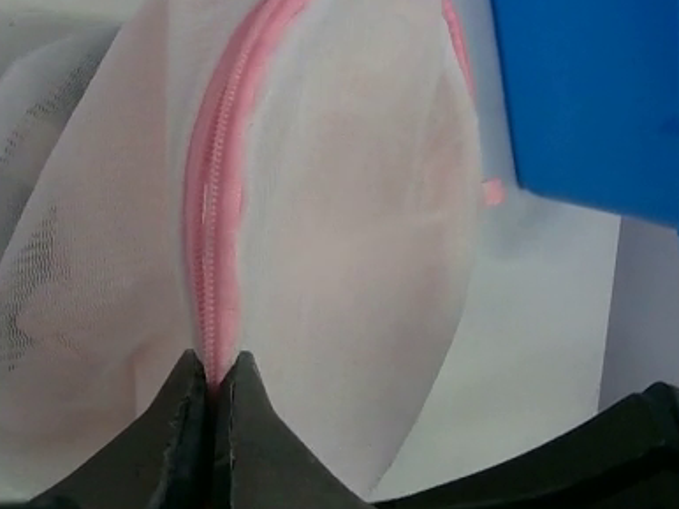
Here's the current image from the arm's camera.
depth to the spot at (459, 365):
49 centimetres
the spot at (456, 492) behind the spot at (37, 291) (depth):
5 centimetres
the spot at (315, 205) range from camera:
19 centimetres
sensor-to-spot at (547, 50) distance:
45 centimetres
the spot at (562, 409) z-depth:
67 centimetres
distance camera to the spot at (574, 384):
69 centimetres
Euclidean the spot at (456, 492)–the spot at (574, 384):
51 centimetres
